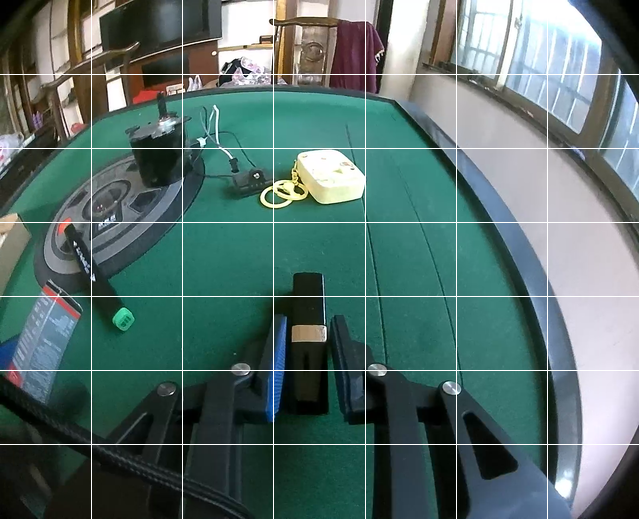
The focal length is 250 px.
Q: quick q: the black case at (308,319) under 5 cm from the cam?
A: nope
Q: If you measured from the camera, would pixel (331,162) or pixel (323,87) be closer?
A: pixel (331,162)
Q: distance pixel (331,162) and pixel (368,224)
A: about 6.6 cm
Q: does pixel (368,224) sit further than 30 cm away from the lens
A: nope
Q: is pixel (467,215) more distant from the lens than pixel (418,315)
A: yep
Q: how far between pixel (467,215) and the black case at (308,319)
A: about 19.2 cm
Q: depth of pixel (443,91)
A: about 103.8 cm
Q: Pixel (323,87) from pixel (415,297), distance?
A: about 50.3 cm
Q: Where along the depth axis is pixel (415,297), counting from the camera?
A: about 14.2 cm
